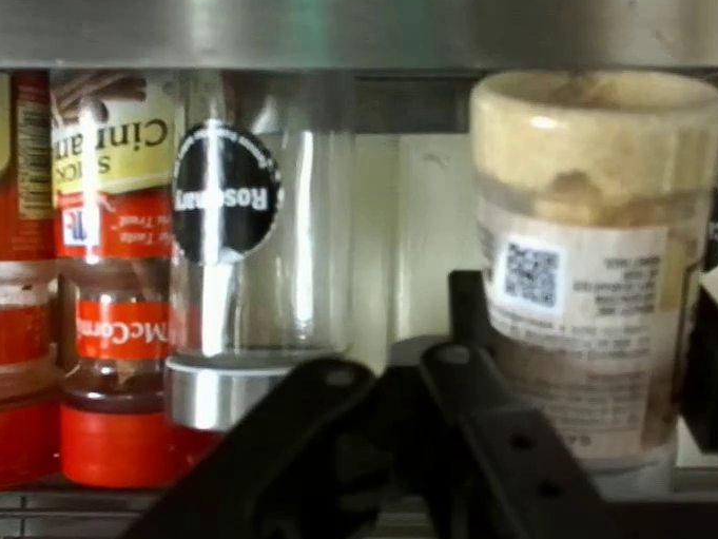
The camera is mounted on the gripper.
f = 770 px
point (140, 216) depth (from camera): 0.196 meters
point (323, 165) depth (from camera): 0.180 meters
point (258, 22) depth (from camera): 0.153 meters
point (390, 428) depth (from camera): 0.118 meters
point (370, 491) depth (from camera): 0.121 meters
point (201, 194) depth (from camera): 0.171 meters
